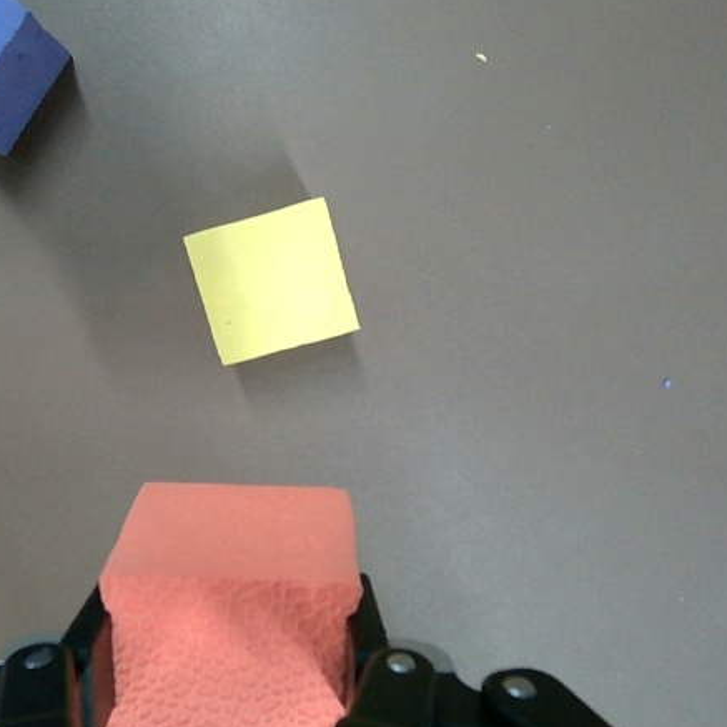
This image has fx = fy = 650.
**Using the usual image convention with the origin at the top-left corner, which has a greater row index: the pale pink block @ (x=232, y=588) or the yellow block @ (x=268, y=272)?**
The pale pink block.

**To put the pale pink block @ (x=232, y=588) at the image centre by turning the camera, should the camera turn right or left?**
Left.

